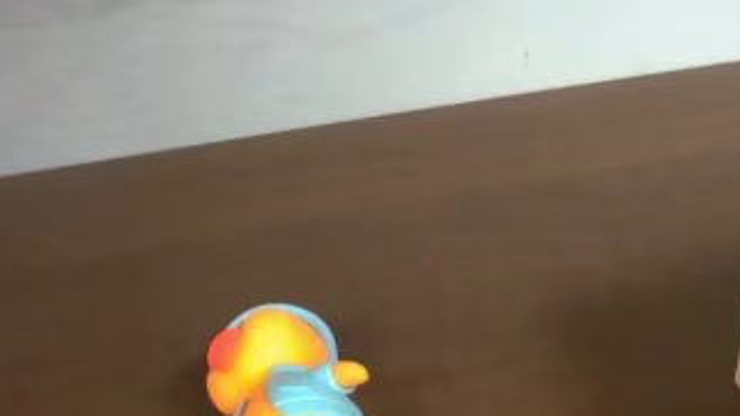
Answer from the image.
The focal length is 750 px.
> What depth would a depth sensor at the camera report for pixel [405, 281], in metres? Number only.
0.420
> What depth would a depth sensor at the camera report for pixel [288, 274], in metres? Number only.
0.446
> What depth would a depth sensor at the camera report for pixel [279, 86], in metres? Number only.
0.625
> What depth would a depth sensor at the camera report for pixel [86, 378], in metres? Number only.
0.394
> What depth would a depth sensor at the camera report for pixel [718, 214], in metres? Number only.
0.424
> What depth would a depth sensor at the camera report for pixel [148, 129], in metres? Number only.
0.637
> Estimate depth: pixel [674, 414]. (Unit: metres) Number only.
0.300
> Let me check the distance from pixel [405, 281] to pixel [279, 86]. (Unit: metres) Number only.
0.264
